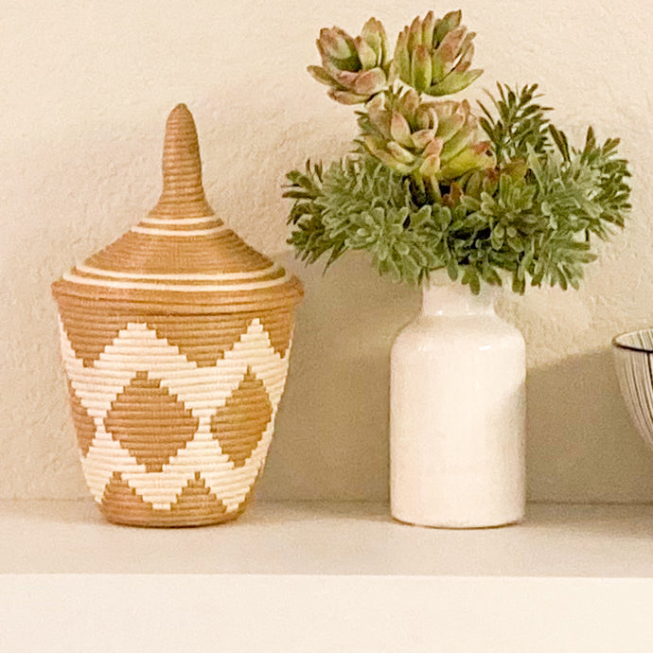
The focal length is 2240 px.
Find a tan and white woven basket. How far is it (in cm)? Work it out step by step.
Pixel: (176, 355)
Edge pixels: (167, 523), (185, 109)
Apparent span = √((185 − 167)² + (523 − 109)²) = 414 px
True span ≈ 20.8 cm
Distance from the camera = focal length × true span / apparent span = 2240 × 20.8 / 414 = 112.5 cm
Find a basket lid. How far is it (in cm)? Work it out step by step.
Pixel: (182, 250)
Edge pixels: (72, 269), (296, 277)
Apparent span = √((296 − 72)² + (277 − 269)²) = 224 px
True span ≈ 11.3 cm
Distance from the camera = focal length × true span / apparent span = 2240 × 11.3 / 224 = 113.0 cm
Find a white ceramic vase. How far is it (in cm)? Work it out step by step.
Pixel: (458, 414)
Edge pixels: (458, 285), (458, 526)
Apparent span = 526 − 285 = 241 px
True span ≈ 12.3 cm
Distance from the camera = focal length × true span / apparent span = 2240 × 12.3 / 241 = 114.3 cm
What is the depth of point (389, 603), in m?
1.054
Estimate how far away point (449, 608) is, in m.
1.054
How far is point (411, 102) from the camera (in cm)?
109.8
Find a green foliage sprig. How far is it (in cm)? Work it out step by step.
Pixel: (452, 168)
Edge pixels: (310, 70), (608, 235)
Apparent span = √((608 − 310)² + (235 − 70)²) = 341 px
True span ≈ 16.9 cm
Distance from the camera = focal length × true span / apparent span = 2240 × 16.9 / 341 = 111.0 cm
